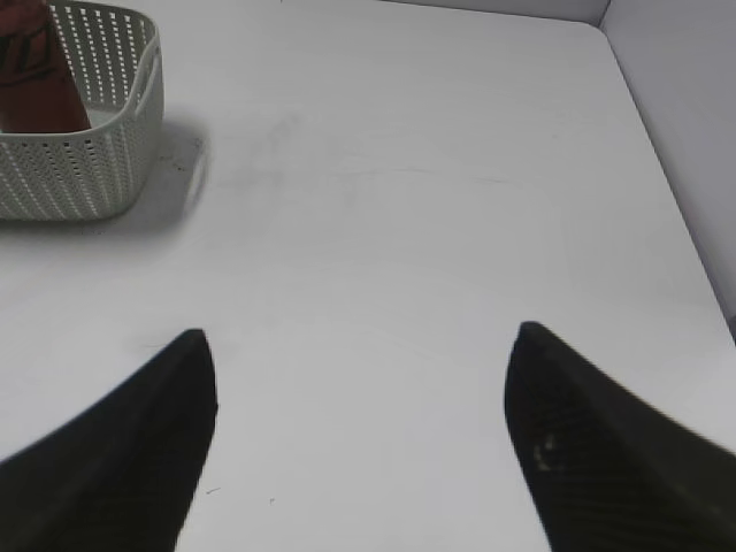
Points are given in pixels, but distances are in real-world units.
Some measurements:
how far the point at (94,117) from the point at (161,208)
No need to be exact. Roughly 13 centimetres
Please compute the straight-line distance between the point at (106,431) and the point at (79,85). No need to be exact. Roughly 48 centimetres
How big is the depth gap between the point at (161,208) and the point at (106,431)? No need to be exact. Roughly 35 centimetres
What's the depth of the point at (94,117) in this frame? No need to be exact. Roughly 49 centimetres
Please compare the point at (15,347) and the point at (78,454) and say which is nearer to the camera. The point at (78,454)
